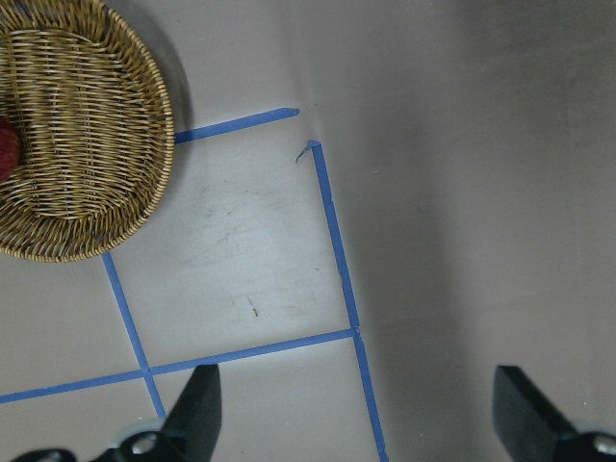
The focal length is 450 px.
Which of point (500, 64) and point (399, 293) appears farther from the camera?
point (399, 293)

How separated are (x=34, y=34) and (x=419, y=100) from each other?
0.36m

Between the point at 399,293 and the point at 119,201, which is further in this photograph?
the point at 399,293

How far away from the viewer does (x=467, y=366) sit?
49.3 cm

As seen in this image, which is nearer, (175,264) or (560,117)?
(560,117)

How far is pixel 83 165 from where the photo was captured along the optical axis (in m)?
0.44

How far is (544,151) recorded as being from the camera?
43.0cm

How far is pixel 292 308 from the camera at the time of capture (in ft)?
1.57

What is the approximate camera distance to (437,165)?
43.5 cm

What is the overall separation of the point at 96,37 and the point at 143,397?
38.1cm

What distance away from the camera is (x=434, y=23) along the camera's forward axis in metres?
0.40

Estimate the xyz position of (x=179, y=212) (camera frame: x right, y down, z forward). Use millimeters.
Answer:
(-138, -18, 452)

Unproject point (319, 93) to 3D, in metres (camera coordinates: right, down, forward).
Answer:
(0.002, -0.127, 0.419)

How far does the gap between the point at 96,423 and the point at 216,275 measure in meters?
0.24

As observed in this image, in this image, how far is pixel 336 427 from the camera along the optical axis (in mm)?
518

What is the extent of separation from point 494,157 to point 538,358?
23.0cm

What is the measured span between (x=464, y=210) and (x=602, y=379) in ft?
0.84

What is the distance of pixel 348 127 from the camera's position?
0.43 meters

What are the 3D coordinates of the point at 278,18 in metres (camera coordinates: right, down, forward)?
(-0.034, -0.189, 0.401)

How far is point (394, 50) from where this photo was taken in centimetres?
40.7

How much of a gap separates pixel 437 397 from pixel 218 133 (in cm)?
37.0
